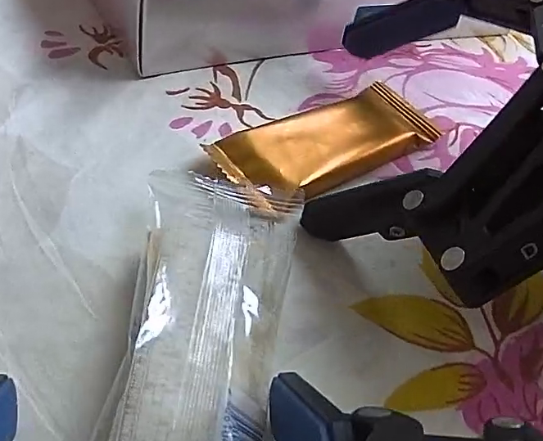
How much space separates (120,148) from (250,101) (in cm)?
6.4

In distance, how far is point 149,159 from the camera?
8.87 inches

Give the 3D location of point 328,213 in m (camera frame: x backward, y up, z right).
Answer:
(-0.205, 0.002, 0.019)

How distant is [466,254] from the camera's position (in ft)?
0.52

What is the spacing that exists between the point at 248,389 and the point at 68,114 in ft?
0.46

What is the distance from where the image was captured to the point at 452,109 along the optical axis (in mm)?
285

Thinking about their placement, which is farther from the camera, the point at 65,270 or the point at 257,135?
the point at 257,135

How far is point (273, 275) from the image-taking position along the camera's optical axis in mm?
189

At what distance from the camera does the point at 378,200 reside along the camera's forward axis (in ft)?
0.63

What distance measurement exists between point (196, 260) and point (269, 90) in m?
0.13

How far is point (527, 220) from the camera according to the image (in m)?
0.15

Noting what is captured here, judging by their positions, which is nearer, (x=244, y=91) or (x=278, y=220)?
(x=278, y=220)

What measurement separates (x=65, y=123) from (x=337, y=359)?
0.14 m

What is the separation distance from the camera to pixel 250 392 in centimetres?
15.4

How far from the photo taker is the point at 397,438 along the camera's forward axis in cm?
9.5

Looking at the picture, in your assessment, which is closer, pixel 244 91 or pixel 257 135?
pixel 257 135

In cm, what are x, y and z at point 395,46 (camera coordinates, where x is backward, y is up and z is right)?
(-26.2, 7.7, 5.7)

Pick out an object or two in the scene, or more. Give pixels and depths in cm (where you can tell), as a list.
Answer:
- clear-wrapped cracker pack (197, 368)
- pink-lined box (271, 16): 26.8 cm
